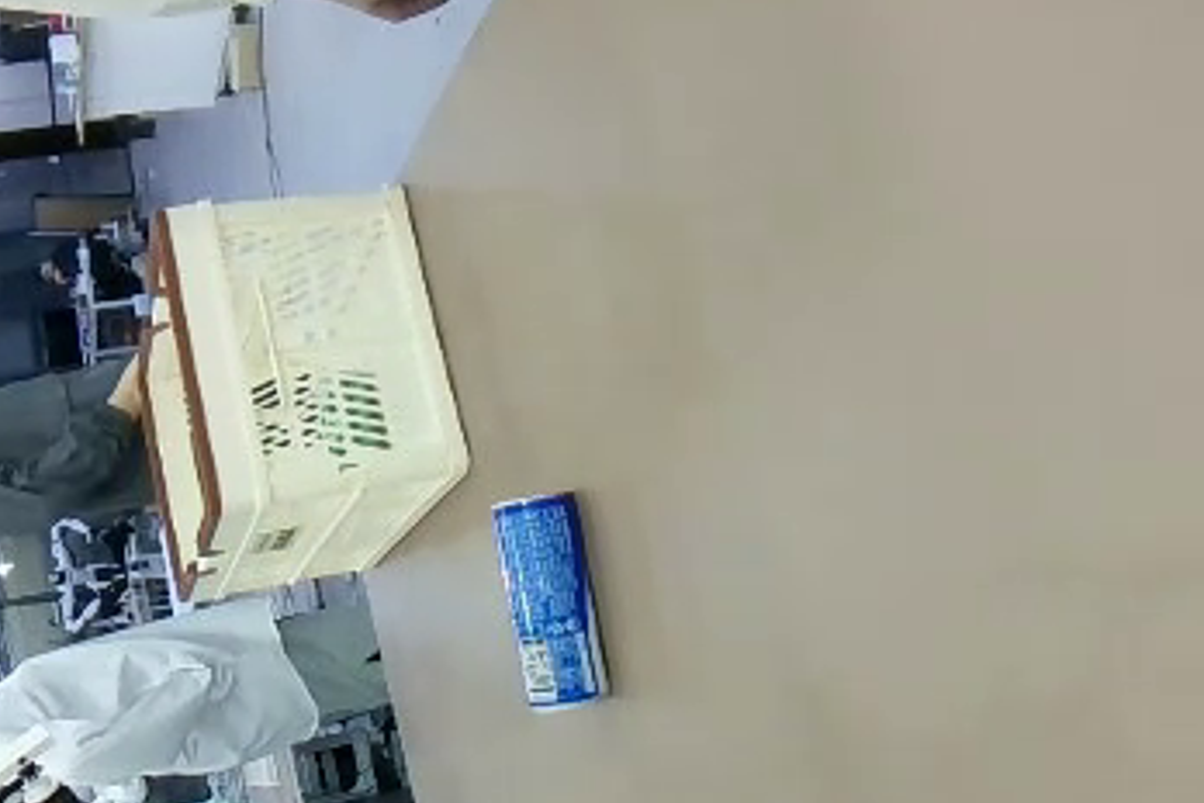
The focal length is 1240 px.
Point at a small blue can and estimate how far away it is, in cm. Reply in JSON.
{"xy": [548, 600], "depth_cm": 77.6}
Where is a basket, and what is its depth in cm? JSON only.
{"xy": [306, 379], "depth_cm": 92.4}
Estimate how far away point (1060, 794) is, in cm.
41.6
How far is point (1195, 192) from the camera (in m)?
0.320
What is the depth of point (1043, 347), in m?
0.394
